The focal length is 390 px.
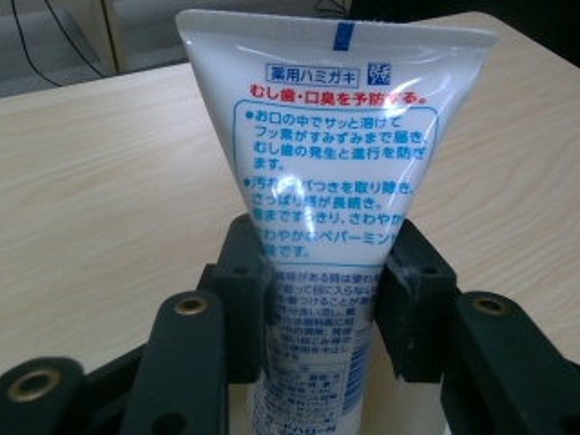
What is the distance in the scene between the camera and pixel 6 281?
0.687 feet

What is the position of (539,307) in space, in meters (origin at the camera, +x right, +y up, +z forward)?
(0.156, -0.056, 0.249)

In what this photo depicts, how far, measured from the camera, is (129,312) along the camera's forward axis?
0.688ft

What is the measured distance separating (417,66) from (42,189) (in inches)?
9.89

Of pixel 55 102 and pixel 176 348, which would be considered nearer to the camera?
pixel 176 348

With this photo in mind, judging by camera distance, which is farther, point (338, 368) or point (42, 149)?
point (42, 149)

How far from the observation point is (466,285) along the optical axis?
0.822 feet

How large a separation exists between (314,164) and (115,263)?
182mm

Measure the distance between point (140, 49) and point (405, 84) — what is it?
62.01 inches

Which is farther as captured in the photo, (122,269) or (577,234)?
(577,234)

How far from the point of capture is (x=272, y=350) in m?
0.09

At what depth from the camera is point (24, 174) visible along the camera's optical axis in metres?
0.25

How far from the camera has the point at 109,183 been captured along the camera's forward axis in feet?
0.85

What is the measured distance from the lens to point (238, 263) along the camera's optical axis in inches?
3.12

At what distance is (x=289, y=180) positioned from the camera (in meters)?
0.08

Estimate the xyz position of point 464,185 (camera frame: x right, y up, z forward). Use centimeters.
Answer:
(13.5, 2.5, 30.7)
